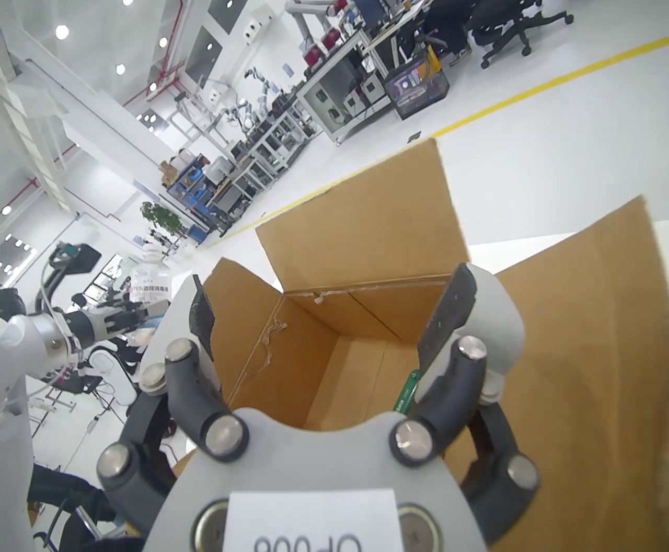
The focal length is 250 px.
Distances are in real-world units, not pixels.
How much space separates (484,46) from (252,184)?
4.34 metres

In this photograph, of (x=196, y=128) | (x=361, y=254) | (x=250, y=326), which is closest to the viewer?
(x=361, y=254)

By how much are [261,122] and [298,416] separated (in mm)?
5314

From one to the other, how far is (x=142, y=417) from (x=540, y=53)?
105.80 inches

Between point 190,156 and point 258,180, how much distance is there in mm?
2199

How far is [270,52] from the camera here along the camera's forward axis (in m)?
5.68

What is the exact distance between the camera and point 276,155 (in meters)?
4.64

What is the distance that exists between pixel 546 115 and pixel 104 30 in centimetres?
805.9

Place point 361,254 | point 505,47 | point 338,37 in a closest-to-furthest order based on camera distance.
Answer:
point 361,254, point 505,47, point 338,37

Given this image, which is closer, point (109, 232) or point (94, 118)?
point (94, 118)

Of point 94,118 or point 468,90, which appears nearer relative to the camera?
point 468,90

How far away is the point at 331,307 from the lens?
386 mm

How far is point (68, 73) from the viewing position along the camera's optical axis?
4.67 m

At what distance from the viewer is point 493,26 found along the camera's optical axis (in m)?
1.82

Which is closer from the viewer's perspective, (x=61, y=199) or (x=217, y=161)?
(x=217, y=161)

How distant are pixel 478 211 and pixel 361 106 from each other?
2.41 m

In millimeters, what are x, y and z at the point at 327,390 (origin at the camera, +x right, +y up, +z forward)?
(2, -217, 444)

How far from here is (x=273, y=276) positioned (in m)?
2.42

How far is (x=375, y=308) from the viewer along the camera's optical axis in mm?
329

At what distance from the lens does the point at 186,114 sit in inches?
192.84

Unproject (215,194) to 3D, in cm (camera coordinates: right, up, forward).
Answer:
(-226.3, 149.7, 506.3)

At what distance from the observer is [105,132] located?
520.4 cm

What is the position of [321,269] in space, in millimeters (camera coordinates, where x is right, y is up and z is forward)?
(-7, -2, 329)
